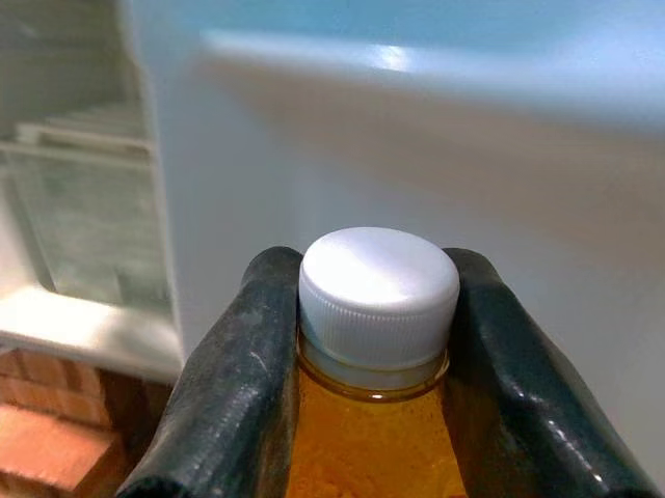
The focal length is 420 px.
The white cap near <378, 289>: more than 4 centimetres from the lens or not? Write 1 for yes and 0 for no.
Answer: 1
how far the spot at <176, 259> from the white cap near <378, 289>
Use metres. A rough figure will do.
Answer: 0.20 metres
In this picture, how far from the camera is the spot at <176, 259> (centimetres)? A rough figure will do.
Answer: 24 centimetres
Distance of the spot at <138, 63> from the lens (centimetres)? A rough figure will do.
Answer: 19 centimetres
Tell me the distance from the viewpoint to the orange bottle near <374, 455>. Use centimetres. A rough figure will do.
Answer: 8 centimetres
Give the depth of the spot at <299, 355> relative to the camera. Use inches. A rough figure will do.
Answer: 3 inches
